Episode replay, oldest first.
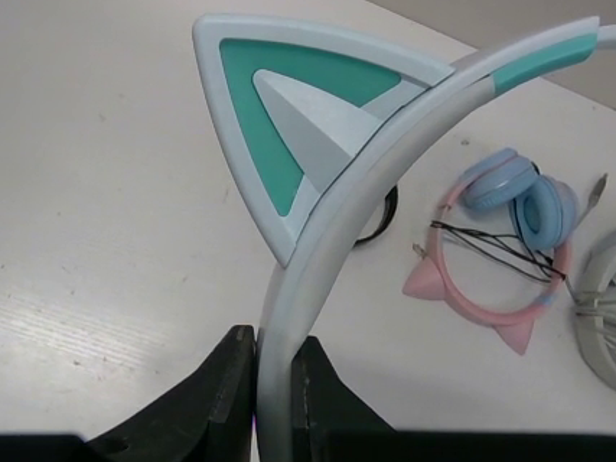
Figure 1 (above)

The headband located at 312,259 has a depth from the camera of 11.6 centimetres.
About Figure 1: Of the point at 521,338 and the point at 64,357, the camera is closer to the point at 64,357.
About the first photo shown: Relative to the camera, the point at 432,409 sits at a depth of 61.8 centimetres.
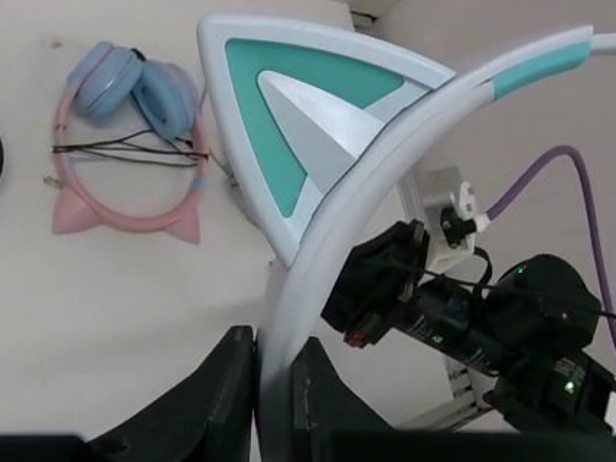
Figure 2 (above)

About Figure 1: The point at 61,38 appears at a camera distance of 61.9 centimetres.
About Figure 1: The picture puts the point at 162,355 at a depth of 55.2 centimetres.
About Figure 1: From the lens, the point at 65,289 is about 54.4 centimetres away.
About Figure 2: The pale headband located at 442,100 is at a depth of 11.3 centimetres.
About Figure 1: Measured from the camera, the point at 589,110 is 81.8 centimetres away.
